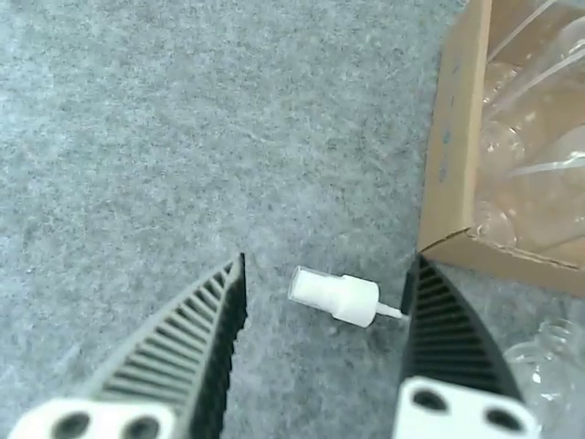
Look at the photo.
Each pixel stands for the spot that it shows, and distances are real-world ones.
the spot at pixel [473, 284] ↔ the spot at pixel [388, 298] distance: 5.3 centimetres
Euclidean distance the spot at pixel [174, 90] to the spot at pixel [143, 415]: 23.4 centimetres
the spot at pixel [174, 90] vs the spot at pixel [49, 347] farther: the spot at pixel [174, 90]
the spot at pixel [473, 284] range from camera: 24.1 centimetres
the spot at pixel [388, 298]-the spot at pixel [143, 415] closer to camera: the spot at pixel [143, 415]
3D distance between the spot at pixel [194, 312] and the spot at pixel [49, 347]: 15.2 centimetres
